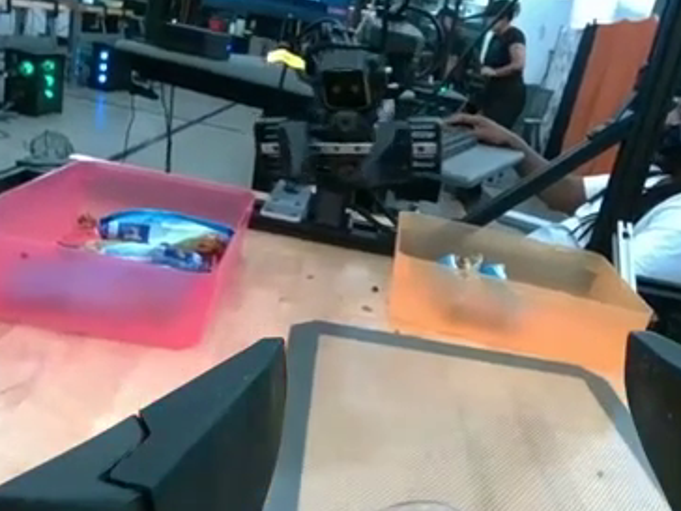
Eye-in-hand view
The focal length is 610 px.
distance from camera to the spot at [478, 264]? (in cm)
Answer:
70.1 cm
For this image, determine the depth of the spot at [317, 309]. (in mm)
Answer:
576 mm
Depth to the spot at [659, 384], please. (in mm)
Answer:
90 mm
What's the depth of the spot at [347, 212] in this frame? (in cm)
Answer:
77.6 cm
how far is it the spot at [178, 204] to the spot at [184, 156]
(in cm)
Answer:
304.4 cm
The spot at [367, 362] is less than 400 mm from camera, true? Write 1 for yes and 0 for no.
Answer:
0
